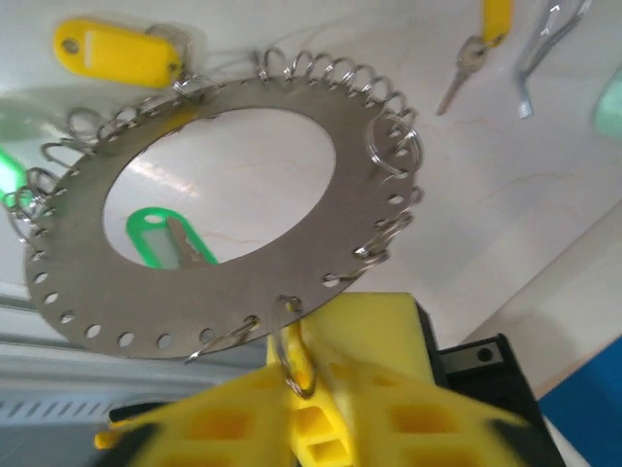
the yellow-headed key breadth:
2.2 cm
